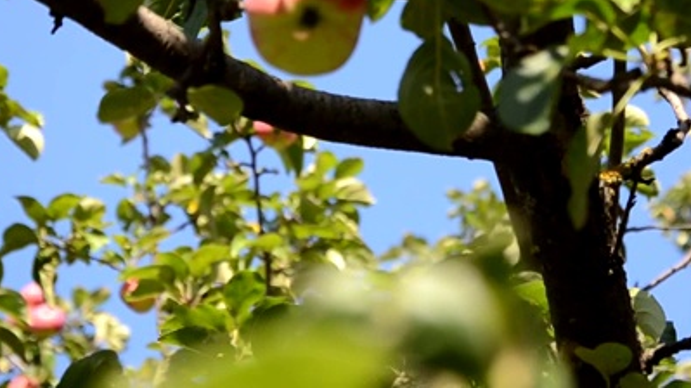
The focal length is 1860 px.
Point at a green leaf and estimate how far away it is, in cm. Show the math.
Position in the image: (439, 94)
Edge pixels: (435, 38), (440, 149)
Apparent span = sqrt((440 - 435)^2 + (149 - 38)^2) = 111 px
True span ≈ 6.5 cm
Depth = focal length * true span / apparent span = 1860 * 6.5 / 111 = 108.9 cm
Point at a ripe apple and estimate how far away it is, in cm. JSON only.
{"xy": [303, 16], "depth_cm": 112.7}
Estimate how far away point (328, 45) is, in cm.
113.8
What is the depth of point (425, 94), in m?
1.088
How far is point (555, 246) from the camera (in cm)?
133.0
